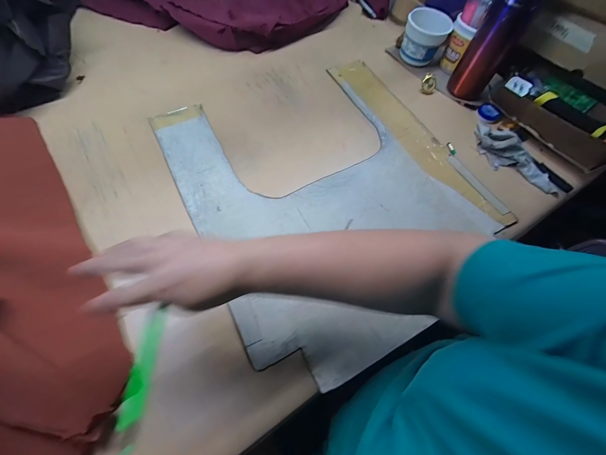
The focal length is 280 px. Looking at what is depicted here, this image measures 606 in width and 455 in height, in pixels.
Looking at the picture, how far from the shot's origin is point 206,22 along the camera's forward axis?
1.864 ft

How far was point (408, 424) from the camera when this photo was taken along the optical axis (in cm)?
20.4

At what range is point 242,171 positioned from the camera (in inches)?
18.22

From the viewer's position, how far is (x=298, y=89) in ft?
1.842

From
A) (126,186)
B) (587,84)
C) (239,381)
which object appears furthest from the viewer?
(587,84)

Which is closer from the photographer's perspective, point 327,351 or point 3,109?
point 327,351

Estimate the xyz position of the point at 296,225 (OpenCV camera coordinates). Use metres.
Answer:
(-0.010, -0.003, 0.424)

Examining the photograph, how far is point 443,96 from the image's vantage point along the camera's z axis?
58.0 cm

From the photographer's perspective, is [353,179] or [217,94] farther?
[217,94]

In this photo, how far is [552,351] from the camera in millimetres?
164

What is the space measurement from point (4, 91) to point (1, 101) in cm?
1.6

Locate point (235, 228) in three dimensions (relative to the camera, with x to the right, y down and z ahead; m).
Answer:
(-0.100, 0.001, 0.415)

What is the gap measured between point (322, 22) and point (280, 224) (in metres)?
0.542

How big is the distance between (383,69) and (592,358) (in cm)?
62.9

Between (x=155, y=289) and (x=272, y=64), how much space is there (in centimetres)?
55.1

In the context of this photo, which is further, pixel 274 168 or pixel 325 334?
pixel 274 168

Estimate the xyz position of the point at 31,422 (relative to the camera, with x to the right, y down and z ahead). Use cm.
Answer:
(-26.0, 18.6, 26.7)

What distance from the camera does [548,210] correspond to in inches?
18.05

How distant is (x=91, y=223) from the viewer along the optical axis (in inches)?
15.67

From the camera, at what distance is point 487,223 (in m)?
0.435

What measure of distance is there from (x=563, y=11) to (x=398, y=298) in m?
0.567

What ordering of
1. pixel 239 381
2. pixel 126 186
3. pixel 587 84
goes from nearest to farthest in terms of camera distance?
1. pixel 239 381
2. pixel 126 186
3. pixel 587 84

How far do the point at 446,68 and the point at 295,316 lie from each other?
2.028 ft
